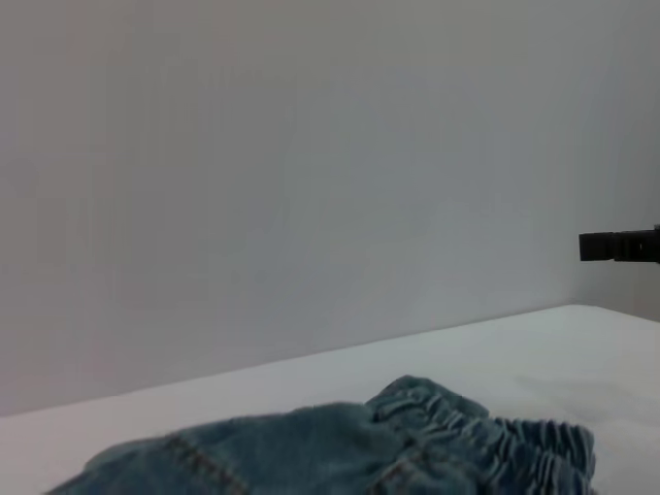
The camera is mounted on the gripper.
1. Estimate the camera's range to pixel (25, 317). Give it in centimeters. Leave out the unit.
39.1
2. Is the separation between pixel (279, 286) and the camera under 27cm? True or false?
false
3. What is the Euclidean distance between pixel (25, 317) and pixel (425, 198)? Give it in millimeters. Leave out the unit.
343
